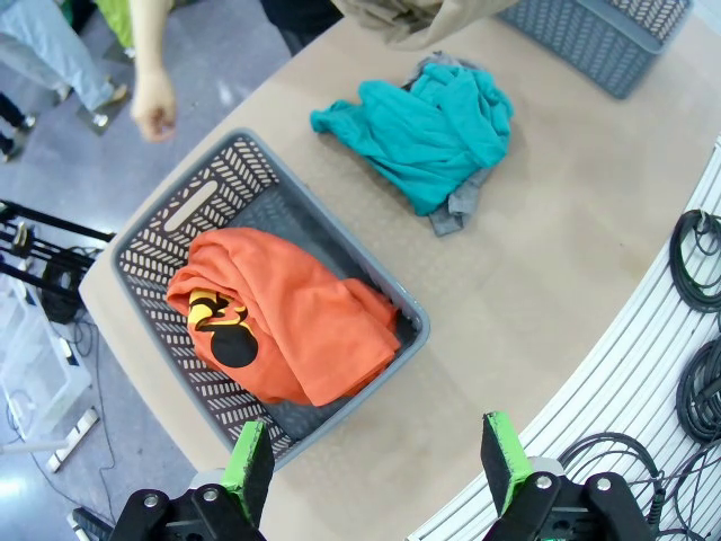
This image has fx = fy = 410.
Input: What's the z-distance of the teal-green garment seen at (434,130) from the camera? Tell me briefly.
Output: Approximately 44.9 cm.
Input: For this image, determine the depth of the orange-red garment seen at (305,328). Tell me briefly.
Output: Depth: 39.9 cm.
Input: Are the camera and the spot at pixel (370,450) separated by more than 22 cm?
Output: Yep
